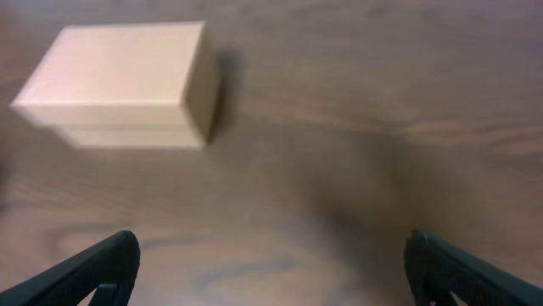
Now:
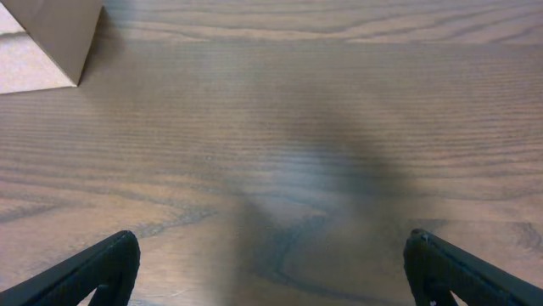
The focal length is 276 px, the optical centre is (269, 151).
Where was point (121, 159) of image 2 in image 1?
[238, 209]
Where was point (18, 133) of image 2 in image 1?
[172, 179]
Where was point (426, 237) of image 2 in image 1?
on the gripper
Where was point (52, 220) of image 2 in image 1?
[197, 245]
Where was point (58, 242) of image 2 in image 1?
[202, 260]
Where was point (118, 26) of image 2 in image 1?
[232, 100]
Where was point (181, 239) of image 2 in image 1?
[276, 272]
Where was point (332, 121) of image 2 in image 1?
[383, 204]
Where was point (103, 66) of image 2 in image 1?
[223, 134]
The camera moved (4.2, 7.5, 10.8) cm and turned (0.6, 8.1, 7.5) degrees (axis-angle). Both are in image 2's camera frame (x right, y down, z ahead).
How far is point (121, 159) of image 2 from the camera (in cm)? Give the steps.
Match in image 1: (238, 209)
Lens distortion: small
Without the rotation = (238, 209) rotated by (-0.6, -8.1, -7.5) degrees = (206, 220)
Shift in x = 206 - 121 = 85 px
Pixels from centre = 206 - 269 = -63 px
Depth = (focal length * move right - pixels from centre * move ahead) / shift = (276 * 4.2 - (-63) * 10.8) / 85 = (1159.2 - (-680.4)) / 85 = 1839.6 / 85 = 21.6 cm
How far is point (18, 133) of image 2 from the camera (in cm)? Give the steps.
Match in image 1: (172, 179)
Lens distortion: small
Without the rotation = (172, 179) rotated by (-0.6, -8.1, -7.5) degrees = (131, 200)
Shift in x = 131 - 18 = 113 px
Pixels from centre = 131 - 269 = -138 px
Depth = (focal length * move right - pixels from centre * move ahead) / shift = (276 * 4.2 - (-138) * 10.8) / 113 = (1159.2 - (-1490.4)) / 113 = 2649.6 / 113 = 23.4 cm
